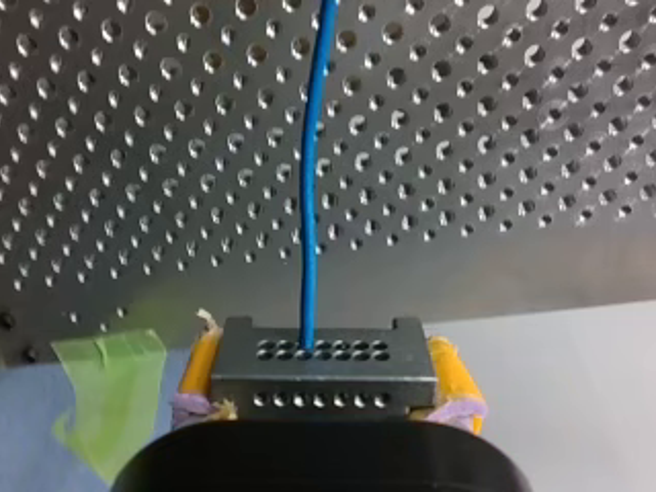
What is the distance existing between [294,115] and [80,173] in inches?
4.48

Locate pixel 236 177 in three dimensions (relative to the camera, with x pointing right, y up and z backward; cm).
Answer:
(-4.7, 3.5, -31.6)

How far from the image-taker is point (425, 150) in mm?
306

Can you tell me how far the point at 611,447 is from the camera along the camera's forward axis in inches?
18.26

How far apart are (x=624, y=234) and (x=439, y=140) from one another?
119 millimetres

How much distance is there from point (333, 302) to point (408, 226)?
0.225 feet

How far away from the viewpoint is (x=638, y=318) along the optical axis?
1.232 feet

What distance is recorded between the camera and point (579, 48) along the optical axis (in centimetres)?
27.7

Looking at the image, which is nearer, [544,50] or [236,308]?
[544,50]

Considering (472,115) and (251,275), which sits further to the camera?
(251,275)

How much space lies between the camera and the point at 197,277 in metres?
0.36

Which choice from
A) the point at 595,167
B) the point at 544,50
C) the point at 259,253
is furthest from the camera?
the point at 259,253

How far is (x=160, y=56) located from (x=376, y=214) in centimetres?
13.2

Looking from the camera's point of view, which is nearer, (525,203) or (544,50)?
(544,50)

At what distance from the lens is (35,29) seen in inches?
10.66

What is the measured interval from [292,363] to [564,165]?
0.25 metres

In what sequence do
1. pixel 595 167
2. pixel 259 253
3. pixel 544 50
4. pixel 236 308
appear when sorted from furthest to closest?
pixel 236 308
pixel 259 253
pixel 595 167
pixel 544 50

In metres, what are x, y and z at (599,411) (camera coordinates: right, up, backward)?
(0.189, -0.115, -0.433)

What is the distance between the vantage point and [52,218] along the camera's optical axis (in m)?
0.34

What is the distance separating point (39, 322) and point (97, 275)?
60 millimetres

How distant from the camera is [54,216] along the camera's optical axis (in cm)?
33.2

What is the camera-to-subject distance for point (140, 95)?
0.29 m

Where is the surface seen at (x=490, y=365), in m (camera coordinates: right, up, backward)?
(0.107, -0.079, -0.407)
